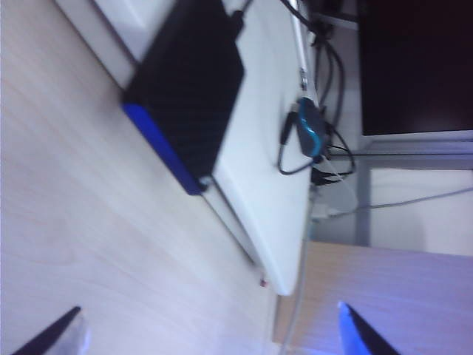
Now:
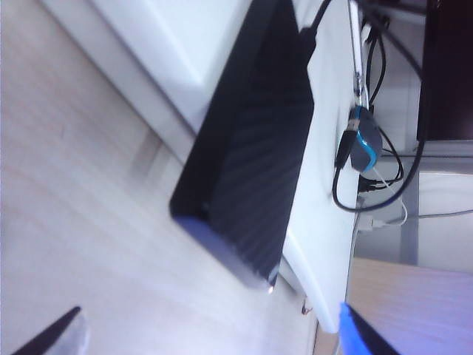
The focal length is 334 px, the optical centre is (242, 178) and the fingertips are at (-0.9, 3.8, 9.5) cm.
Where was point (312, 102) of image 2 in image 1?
[241, 68]
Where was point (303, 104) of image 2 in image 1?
[233, 67]
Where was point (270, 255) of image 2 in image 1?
[202, 165]
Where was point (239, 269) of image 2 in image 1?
[174, 164]
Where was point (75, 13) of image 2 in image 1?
out of view
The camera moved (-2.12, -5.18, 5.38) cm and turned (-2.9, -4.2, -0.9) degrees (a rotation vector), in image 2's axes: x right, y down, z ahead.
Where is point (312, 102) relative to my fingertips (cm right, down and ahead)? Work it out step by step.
Same point in image 1: (241, 68)
Lens distortion: small
With the camera's turn undone = (241, 68) rotated by (2.9, 4.2, 0.9) degrees = (268, 49)
Shift in y = 49 - 102 = -53 px
Pixels from centre = 49 - 178 = -129 px
Depth = (focal length × move down - pixels from centre × move ahead) / shift = (334 × (-5.18) - (-129) × 5.38) / (-53) = (-1730.12 - (-694.02)) / (-53) = -1036.1 / (-53) = 19.5 cm
Right of the camera = (x - centre x) × depth / focal length = (312 - 242) × 19.5 / 334 = 4.1 cm
Down from the camera = (y - centre y) × depth / focal length = (102 - 178) × 19.5 / 334 = -4.4 cm
From the fingertips = (right, down, depth) - fingertips = (4.1, -4.4, 19.5) - (-0.9, 3.8, 9.5) = (5.0, -8.2, 10.0) cm
Would the fingertips close on that exact spot? no
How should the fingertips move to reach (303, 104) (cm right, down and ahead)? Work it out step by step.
Same point in image 1: (233, 67)
Lens distortion: small
With the camera's turn undone = (233, 67) rotated by (2.9, 4.2, 0.9) degrees = (259, 48)
Shift in y = 48 - 104 = -56 px
Pixels from centre = 48 - 178 = -130 px
Depth = (focal length × move down - pixels from centre × move ahead) / shift = (334 × (-5.18) - (-130) × 5.38) / (-56) = (-1730.12 - (-699.4)) / (-56) = -1030.72 / (-56) = 18.4 cm
Right of the camera = (x - centre x) × depth / focal length = (303 - 242) × 18.4 / 334 = 3.4 cm
Down from the camera = (y - centre y) × depth / focal length = (104 - 178) × 18.4 / 334 = -4.1 cm
From the fingertips = (right, down, depth) - fingertips = (3.4, -4.1, 18.4) - (-0.9, 3.8, 9.5) = (4.3, -7.9, 8.9) cm
Would the fingertips close on that exact spot? no
